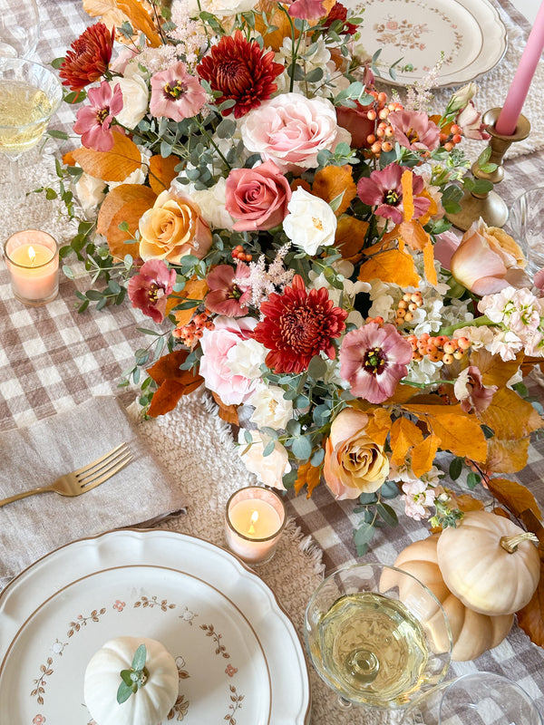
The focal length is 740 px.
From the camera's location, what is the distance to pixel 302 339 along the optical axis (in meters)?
0.59

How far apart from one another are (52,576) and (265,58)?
0.53 metres

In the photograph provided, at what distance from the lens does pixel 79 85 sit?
0.72 m

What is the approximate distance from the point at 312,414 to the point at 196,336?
142mm

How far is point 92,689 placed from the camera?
2.03 feet

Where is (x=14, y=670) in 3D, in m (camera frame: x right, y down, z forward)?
(-0.23, 0.28, 0.67)

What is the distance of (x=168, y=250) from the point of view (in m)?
0.70

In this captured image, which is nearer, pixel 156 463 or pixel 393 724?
pixel 393 724

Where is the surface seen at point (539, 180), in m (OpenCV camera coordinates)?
(0.43, -0.29, 1.19)

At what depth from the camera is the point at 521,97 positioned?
3.21 feet

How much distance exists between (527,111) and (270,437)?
0.89 m

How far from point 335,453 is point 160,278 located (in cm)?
23

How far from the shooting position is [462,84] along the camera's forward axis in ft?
4.07

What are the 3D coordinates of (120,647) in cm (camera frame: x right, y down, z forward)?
(-13, 24, 63)

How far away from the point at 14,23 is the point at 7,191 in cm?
30

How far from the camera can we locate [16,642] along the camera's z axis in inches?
26.8

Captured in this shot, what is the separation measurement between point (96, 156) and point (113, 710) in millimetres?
527

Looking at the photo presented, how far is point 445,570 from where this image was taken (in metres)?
0.71

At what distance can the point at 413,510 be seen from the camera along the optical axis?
73cm

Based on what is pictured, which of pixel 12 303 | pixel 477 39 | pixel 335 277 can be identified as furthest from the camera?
pixel 477 39

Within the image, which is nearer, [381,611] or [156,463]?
[381,611]

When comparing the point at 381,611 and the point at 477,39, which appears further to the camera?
the point at 477,39

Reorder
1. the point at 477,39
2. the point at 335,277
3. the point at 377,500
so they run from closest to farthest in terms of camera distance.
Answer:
1. the point at 335,277
2. the point at 377,500
3. the point at 477,39
